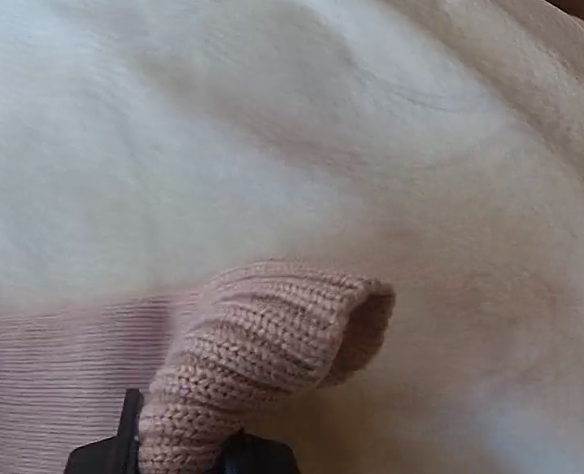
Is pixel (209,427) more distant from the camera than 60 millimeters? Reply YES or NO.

YES

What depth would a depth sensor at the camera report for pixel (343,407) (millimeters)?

144 millimeters

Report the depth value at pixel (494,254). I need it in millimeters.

160 millimeters

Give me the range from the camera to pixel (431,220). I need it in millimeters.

166 millimeters

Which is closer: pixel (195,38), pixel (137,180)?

pixel (137,180)

